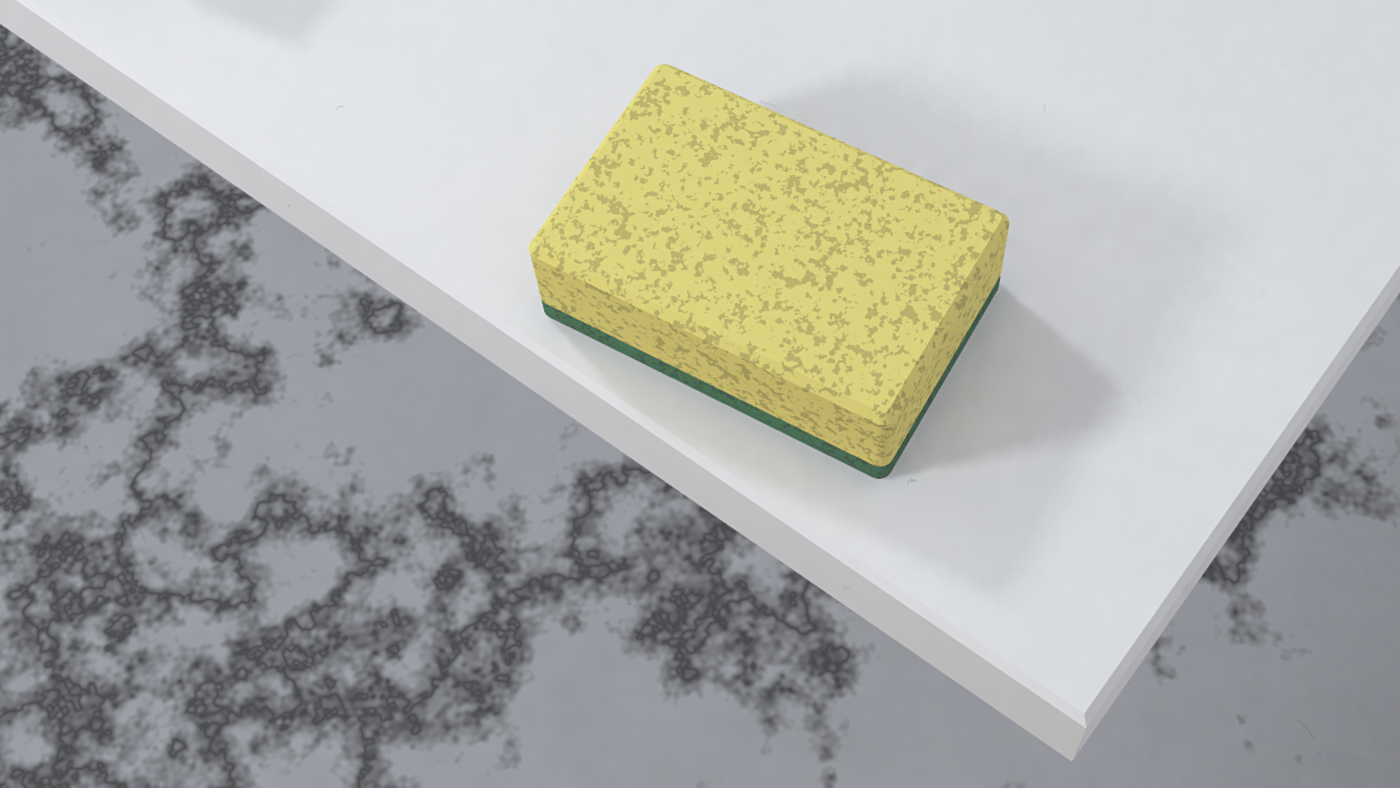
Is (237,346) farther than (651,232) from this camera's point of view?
Yes

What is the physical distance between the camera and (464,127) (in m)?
0.508

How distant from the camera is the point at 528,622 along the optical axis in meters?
1.262

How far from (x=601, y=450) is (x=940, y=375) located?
0.869 meters

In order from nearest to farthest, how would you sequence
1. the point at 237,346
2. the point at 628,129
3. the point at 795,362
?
the point at 795,362, the point at 628,129, the point at 237,346

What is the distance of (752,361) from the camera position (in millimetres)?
438

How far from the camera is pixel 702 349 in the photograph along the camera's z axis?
44.6cm

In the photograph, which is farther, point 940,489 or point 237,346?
point 237,346

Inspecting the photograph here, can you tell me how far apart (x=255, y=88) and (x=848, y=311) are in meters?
0.183

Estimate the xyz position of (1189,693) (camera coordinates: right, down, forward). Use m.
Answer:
(0.310, 0.189, 1.218)

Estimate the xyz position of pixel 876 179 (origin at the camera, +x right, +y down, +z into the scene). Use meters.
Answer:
(0.042, -0.051, 0.456)

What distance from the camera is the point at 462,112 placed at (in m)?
0.510

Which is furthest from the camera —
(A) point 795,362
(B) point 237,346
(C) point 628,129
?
(B) point 237,346

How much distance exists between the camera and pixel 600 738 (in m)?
1.224

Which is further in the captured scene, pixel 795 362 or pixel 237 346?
pixel 237 346

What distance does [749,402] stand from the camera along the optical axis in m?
0.457

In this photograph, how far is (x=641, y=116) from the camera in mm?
468

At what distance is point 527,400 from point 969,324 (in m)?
0.895

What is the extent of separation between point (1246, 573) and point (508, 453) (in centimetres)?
49.7

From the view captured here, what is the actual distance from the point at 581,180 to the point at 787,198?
0.050 metres

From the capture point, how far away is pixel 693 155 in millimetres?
462

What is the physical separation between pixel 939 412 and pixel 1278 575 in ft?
2.811

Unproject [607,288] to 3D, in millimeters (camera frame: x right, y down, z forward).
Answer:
(-22, -25, 448)
